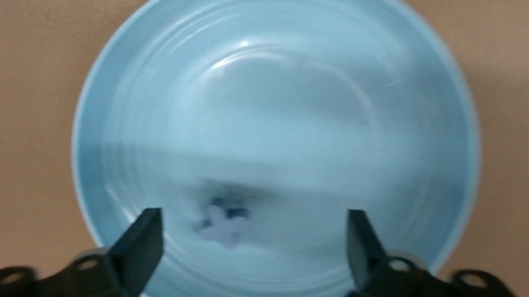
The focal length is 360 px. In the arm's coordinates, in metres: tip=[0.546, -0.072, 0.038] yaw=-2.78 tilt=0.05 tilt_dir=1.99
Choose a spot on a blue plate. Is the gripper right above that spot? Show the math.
Blue plate: at (280, 90)
Spot straight below the gripper: (258, 200)
Gap right in the picture ≈ 0.013 m
Gap up in the picture ≈ 0.062 m
Picture right, in the arm's axes = (cos(yaw), sin(yaw)) = (cos(-2.78), sin(-2.78)) = (-0.935, -0.354)
Picture up, in the arm's axes = (-sin(yaw), cos(yaw)) = (0.354, -0.935)
Move = gap right · picture right + gap up · picture up = 0.013 · (-0.935, -0.354) + 0.062 · (0.354, -0.935) = (0.010, -0.063) m
Target = tip + move = (0.546, -0.072) + (0.010, -0.063) = (0.556, -0.135) m
Length of the move = √(0.010² + (-0.063)²) = 0.064 m
Lined up (within 0.02 m)? 0.064 ≥ 0.02, so no
